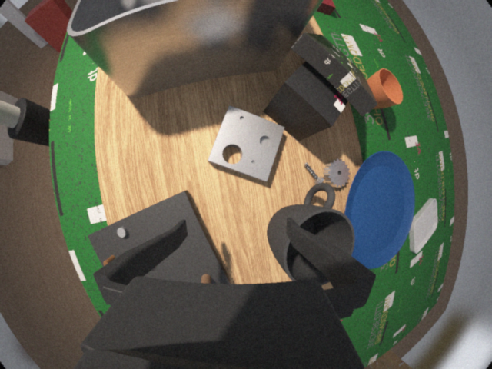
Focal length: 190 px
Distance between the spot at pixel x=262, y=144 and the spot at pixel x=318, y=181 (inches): 3.8
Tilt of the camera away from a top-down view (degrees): 9
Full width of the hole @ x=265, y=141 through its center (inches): 0.6
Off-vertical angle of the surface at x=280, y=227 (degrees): 2
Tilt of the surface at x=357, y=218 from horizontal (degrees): 0
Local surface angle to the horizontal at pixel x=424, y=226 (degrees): 0
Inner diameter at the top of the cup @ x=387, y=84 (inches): 2.5
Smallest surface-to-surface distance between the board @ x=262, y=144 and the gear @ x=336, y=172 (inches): 3.3
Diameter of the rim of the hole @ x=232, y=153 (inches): 1.0
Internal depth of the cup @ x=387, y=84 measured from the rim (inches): 2.8
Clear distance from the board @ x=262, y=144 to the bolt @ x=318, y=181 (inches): 1.9
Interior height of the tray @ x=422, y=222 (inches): 0.5
